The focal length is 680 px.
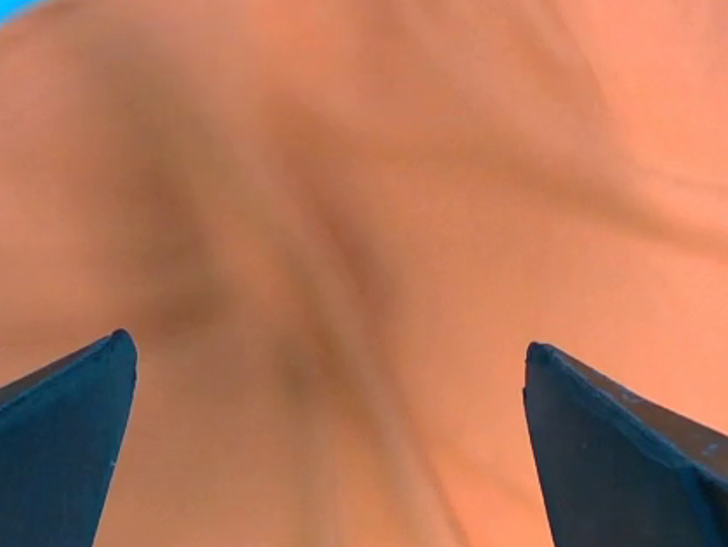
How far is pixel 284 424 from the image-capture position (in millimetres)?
251

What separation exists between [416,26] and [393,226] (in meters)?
0.067

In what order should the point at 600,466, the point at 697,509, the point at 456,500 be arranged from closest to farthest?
the point at 697,509, the point at 600,466, the point at 456,500

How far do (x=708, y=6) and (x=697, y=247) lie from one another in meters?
0.099

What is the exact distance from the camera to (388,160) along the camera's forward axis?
231mm

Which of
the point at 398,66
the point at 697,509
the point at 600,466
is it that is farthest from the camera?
the point at 398,66

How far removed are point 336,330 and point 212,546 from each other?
97 mm

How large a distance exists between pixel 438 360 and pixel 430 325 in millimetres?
16

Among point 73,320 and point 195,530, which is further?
point 195,530

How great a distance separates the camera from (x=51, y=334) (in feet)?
0.691

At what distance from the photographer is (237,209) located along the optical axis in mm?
218

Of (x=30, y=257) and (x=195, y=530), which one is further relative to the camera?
(x=195, y=530)

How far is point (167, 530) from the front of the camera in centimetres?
24.9

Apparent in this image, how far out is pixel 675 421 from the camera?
99 millimetres

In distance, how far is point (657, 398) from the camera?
0.318 m

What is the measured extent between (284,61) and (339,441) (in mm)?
142

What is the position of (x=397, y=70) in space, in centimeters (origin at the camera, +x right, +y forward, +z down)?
(1.1, 22.2, -6.6)

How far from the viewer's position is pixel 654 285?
0.966ft

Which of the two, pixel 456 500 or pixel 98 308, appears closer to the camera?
pixel 98 308

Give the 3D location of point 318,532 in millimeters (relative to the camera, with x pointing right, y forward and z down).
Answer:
(-18, 274, 105)

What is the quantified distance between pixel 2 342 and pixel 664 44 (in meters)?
0.253

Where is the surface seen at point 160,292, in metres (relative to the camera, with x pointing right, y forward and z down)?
(-0.066, 0.218, 0.006)

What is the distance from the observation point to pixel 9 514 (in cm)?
9.6
